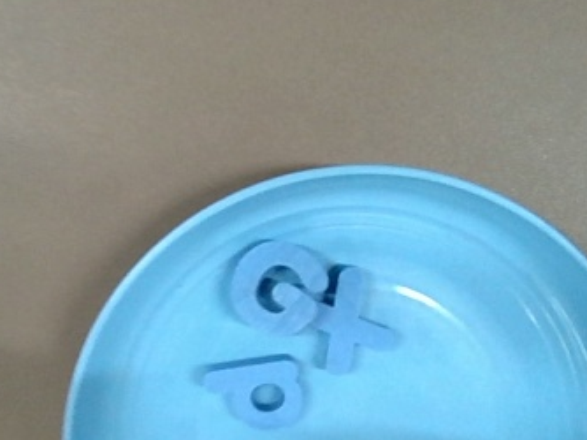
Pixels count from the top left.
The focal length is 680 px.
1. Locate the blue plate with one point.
(517, 433)
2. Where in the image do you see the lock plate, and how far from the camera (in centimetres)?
I can't tell, because I don't see any lock plate.
